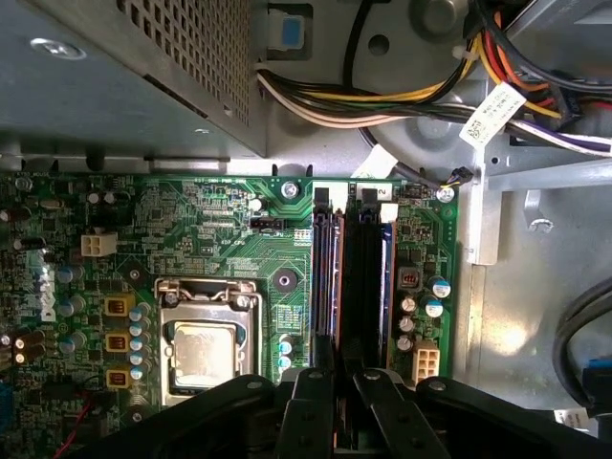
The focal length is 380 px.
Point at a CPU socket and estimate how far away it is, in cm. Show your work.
Position in the image: (208, 316)
Opposite edges: (160, 342), (260, 336)
Size in the image = √((260 − 160)² + (342 − 336)²) = 100 px
True size ≈ 4.9 cm
Depth = focal length × true size ÷ size in the image = 380 × 4.9 ÷ 100 = 18.6 cm
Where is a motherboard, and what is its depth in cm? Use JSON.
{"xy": [151, 289], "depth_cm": 18.6}
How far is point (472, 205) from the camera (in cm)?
18.1
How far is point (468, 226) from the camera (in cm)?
18.3
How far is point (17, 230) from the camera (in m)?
0.188
